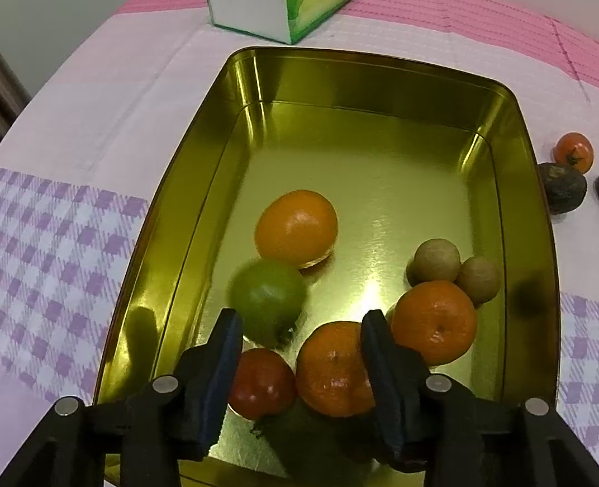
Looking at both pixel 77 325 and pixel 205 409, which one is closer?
pixel 205 409

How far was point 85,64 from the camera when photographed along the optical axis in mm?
277

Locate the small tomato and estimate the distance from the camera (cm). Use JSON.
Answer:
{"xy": [574, 150], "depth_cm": 17.5}

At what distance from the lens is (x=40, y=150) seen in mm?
226

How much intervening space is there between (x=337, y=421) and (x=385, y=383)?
7.9 centimetres

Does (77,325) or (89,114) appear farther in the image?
(89,114)

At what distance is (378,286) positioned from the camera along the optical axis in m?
0.169

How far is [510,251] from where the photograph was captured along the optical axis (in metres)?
0.162

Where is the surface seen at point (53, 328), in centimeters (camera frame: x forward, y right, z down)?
(16.3, -14.7, 5.3)

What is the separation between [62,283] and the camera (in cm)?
17.5

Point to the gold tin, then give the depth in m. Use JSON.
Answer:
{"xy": [214, 162], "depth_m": 0.192}

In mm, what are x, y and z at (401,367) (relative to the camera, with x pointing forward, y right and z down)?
(82, 26, 32)

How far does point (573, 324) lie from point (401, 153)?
0.496ft

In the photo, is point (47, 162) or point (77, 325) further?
point (47, 162)

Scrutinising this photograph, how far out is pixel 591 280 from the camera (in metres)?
0.160

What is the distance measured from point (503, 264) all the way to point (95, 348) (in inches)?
9.02

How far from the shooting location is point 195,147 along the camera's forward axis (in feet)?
0.542

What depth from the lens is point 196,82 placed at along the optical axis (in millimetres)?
242

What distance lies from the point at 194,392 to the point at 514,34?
0.421 meters
